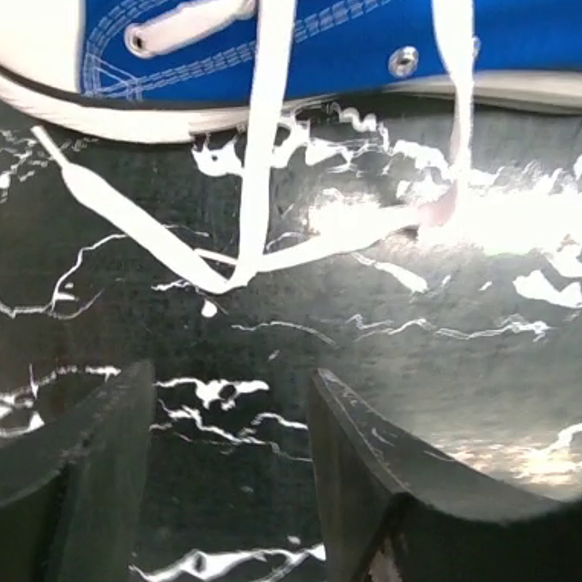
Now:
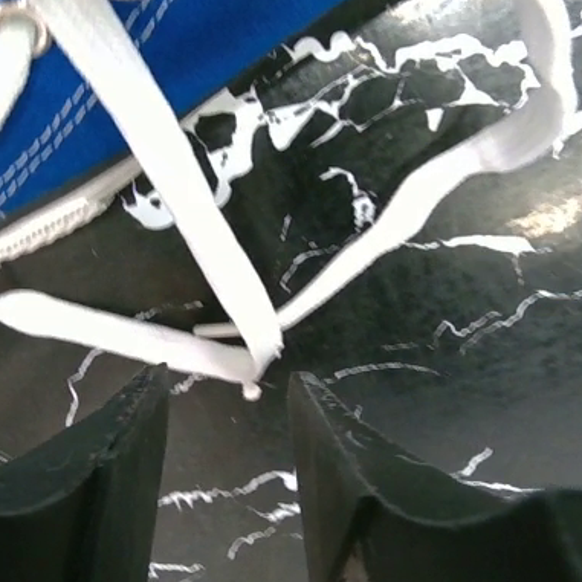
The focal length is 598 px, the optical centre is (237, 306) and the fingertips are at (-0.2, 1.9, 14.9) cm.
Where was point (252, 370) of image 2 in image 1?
[219, 295]
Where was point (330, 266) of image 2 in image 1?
[303, 246]
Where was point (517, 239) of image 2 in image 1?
[419, 279]
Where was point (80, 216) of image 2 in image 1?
[171, 135]
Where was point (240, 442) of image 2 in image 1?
[182, 345]
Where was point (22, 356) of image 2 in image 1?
[58, 215]
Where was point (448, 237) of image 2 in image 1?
[380, 260]
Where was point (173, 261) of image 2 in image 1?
[204, 200]
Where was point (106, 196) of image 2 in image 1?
[196, 130]
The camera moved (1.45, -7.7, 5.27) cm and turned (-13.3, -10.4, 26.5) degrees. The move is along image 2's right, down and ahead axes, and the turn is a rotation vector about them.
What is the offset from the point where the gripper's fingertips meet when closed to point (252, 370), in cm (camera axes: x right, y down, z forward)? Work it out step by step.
In image 1: (219, 295)
Lens distortion: small
Corrected for the turn = (219, 295) rotated by (13.3, 10.4, -26.5) degrees = (290, 141)
Parallax in y = 141 - 370 = -229 px
Pixels from centre = 141 - 306 = -165 px
Depth = (focal length * move down - pixels from centre * move ahead) / parallax = (598 * (-7.7) - (-165) * 5.27) / (-229) = (-4604.6 - (-869.55)) / (-229) = -3735.05 / (-229) = 16.3 cm
Right of the camera = (x - centre x) * depth / focal length = (252 - 237) * 16.3 / 598 = 0.4 cm
Down from the camera = (y - centre y) * depth / focal length = (370 - 306) * 16.3 / 598 = 1.7 cm
Offset = (right, down, depth) - fingertips = (0.4, 1.7, 16.3) - (-0.2, 1.9, 14.9) = (0.6, -0.2, 1.4) cm
Between the fingers? maybe
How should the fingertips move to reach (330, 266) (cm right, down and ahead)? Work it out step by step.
In image 1: (303, 246)
Lens distortion: small
Corrected for the turn = (303, 246) rotated by (13.3, 10.4, -26.5) degrees = (349, 48)
Parallax in y = 48 - 266 = -218 px
Pixels from centre = 48 - 306 = -258 px
Depth = (focal length * move down - pixels from centre * move ahead) / parallax = (598 * (-7.7) - (-258) * 5.27) / (-218) = (-4604.6 - (-1359.66)) / (-218) = -3244.94 / (-218) = 14.9 cm
Right of the camera = (x - centre x) * depth / focal length = (330 - 237) * 14.9 / 598 = 2.3 cm
Down from the camera = (y - centre y) * depth / focal length = (266 - 306) * 14.9 / 598 = -1.0 cm
Offset = (right, down, depth) - fingertips = (2.3, -1.0, 14.9) - (-0.2, 1.9, 14.9) = (2.5, -2.9, 0.0) cm
Between the fingers? no
